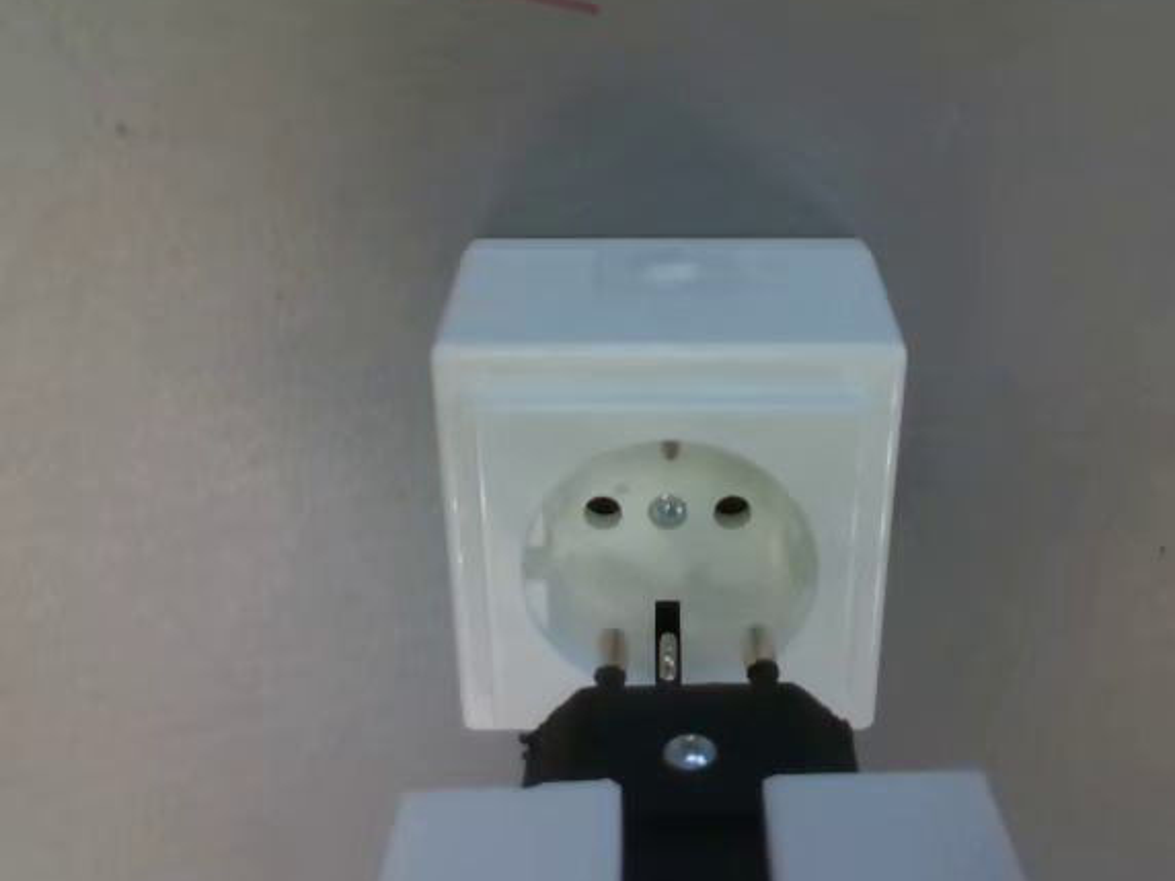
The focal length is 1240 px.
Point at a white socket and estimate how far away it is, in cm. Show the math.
Position in the image: (701, 387)
Edge pixels: (444, 484), (892, 484)
Span in pixels = 892 - 444 = 448 px
Actual span ≈ 5.9 cm
Depth = focal length × actual span / span in pixels = 1240 × 5.9 / 448 = 16.3 cm
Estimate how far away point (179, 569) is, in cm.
22.7
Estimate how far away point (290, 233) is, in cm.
19.9
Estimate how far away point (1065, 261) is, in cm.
20.2
